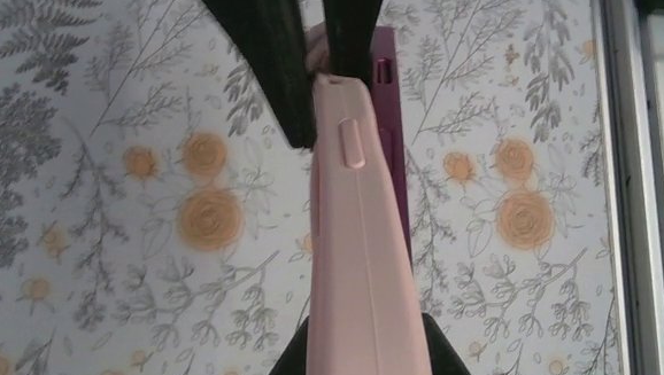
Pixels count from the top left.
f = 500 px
The camera sees the phone case at column 364, row 266 at a depth of 2.7 inches.
Point column 263, row 80 lies at a distance from point column 327, row 293 of about 2.7 inches.
Looking through the camera, point column 425, row 64 is about 13.1 inches away.
The distance between the lens and point column 340, row 258 is 2.7 inches.
The camera's distance to point column 263, row 80 comes out to 4.7 inches.
